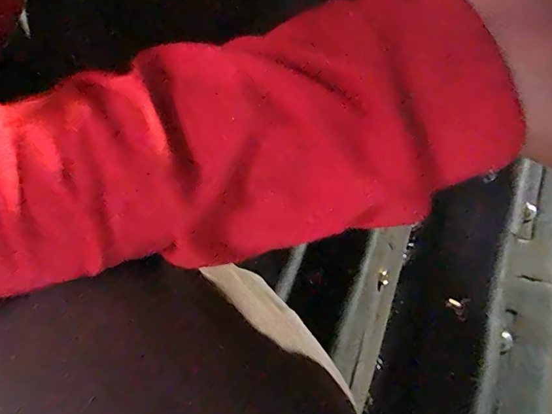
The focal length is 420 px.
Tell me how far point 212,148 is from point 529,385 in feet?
0.98

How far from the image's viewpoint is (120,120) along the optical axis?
0.14m

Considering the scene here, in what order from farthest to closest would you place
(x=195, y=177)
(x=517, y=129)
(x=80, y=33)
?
(x=80, y=33) → (x=195, y=177) → (x=517, y=129)

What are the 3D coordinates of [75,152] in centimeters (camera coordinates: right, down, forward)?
(-6.7, -1.9, 14.2)

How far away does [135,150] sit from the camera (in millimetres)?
136

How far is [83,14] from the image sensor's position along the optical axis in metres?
0.31

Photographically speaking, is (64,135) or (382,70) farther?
(64,135)

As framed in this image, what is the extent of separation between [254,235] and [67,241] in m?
0.06

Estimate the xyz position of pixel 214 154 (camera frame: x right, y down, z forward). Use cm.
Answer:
(-2.0, -1.8, 13.8)

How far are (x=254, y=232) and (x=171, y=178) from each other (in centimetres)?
3.4

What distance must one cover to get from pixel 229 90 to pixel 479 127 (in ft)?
0.25

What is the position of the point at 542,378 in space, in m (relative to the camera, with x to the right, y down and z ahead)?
(0.188, 0.119, 0.308)

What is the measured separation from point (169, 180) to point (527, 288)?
0.32 meters

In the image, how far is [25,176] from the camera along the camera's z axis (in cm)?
14.2

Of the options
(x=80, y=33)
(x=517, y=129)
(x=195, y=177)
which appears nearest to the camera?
(x=517, y=129)

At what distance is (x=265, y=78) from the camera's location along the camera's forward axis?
12.8cm

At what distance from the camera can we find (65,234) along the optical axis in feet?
0.48

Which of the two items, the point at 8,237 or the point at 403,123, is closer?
the point at 403,123

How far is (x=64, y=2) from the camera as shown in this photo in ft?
1.00

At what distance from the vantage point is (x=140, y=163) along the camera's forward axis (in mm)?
136

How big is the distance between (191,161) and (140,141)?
1.8cm

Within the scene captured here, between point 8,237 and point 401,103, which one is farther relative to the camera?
point 8,237

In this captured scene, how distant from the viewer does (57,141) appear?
143mm
